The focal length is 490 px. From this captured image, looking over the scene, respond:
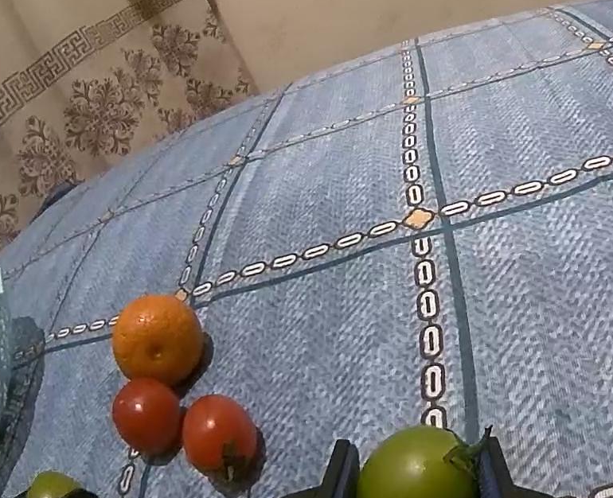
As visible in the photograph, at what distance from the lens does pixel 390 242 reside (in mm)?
201

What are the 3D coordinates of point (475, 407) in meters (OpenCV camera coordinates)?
(0.048, 0.045, 0.128)

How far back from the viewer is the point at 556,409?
0.378 ft

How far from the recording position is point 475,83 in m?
0.283

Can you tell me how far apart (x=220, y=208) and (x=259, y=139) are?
8.6 centimetres

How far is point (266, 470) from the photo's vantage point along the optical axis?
14.7cm

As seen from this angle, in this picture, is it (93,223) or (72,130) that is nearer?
(93,223)

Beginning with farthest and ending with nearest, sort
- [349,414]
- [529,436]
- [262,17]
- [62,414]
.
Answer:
1. [262,17]
2. [62,414]
3. [349,414]
4. [529,436]

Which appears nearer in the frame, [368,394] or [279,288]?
[368,394]

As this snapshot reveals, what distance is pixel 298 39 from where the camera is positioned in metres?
1.042

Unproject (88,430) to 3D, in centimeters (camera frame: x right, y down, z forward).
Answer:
(-10.9, 8.0, 20.8)

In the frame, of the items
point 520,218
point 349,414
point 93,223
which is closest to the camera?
point 349,414

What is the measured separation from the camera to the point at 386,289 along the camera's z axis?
0.182 meters

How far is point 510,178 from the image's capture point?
0.195 metres

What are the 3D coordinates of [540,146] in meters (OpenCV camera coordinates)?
(0.103, -0.050, 0.202)

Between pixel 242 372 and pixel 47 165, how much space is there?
1.944 ft

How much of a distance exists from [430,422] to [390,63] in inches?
12.97

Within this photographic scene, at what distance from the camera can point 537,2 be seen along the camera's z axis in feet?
2.831

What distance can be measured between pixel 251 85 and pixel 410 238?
3.300ft

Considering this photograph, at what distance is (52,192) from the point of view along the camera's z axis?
0.615 meters

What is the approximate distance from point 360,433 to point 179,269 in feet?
0.527

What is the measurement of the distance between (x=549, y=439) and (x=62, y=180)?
698 mm

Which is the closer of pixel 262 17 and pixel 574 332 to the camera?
pixel 574 332
